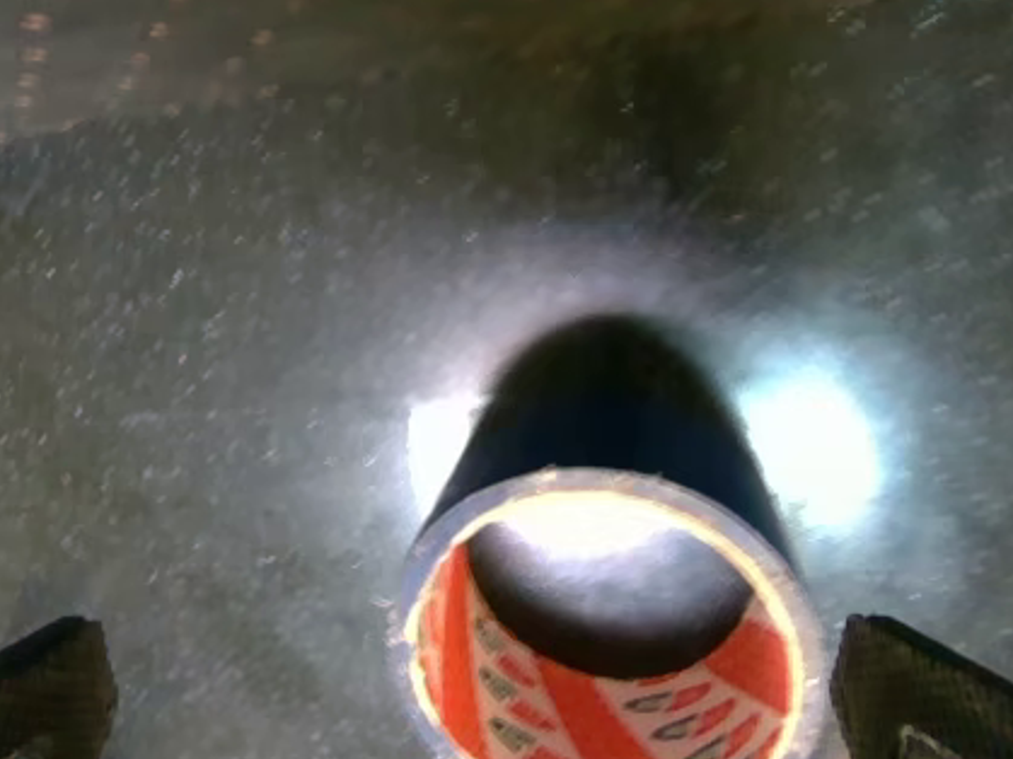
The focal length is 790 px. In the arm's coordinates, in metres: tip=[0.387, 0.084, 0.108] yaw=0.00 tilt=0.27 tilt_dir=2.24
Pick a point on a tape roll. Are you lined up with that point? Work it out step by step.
Tape roll: at (612, 646)
Where the gripper would land: (552, 434)
Offset right in the picture ~ 0.011 m
Offset up in the picture ~ -0.072 m
Picture right, in the arm's axes = (cos(yaw), sin(yaw)) = (cos(0.00), sin(0.00)) = (1.000, 0.000)
Picture up, in the arm's axes = (-sin(yaw), cos(yaw)) = (0.000, 1.000)
Move = offset right * picture right + offset up * picture up = 0.011 * (1.000, 0.000) + (-0.072) * (0.000, 1.000) = (0.011, -0.072) m
New position = tip + move = (0.387, 0.084) + (0.011, -0.072) = (0.398, 0.012) m
Length of the move = sqrt(0.011**2 + (-0.072)**2) = 0.073 m
Lined up (within 0.02 m)? 0.073 >= 0.02, so no
